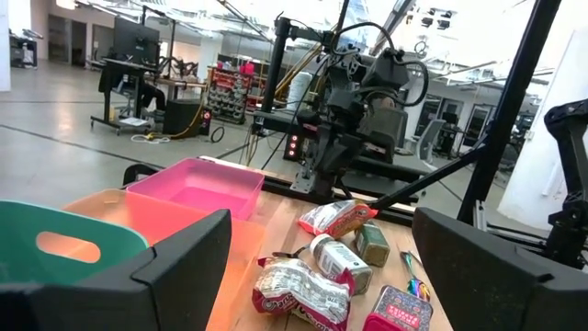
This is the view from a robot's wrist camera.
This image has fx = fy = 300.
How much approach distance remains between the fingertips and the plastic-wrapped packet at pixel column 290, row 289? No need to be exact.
174mm
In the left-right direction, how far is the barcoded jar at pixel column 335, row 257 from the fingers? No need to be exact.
right 48mm
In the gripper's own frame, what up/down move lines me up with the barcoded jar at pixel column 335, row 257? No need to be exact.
down 227mm
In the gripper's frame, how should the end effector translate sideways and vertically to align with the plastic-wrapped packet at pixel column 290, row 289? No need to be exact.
left 17mm / down 189mm
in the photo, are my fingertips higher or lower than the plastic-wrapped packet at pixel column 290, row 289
higher
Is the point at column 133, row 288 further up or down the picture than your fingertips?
down
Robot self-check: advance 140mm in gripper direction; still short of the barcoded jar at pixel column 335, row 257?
yep
